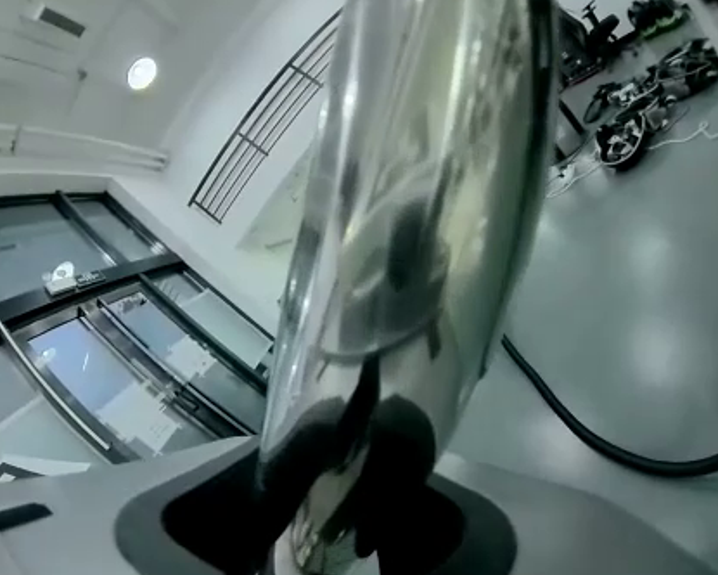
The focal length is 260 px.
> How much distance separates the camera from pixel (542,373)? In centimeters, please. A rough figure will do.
95
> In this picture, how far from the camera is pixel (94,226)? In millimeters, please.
2503
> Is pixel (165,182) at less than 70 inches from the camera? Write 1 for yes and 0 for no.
0
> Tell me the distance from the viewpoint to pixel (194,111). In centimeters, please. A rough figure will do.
395
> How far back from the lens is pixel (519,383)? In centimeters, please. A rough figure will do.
100
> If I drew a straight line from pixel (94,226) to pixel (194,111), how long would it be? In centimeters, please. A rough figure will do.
297
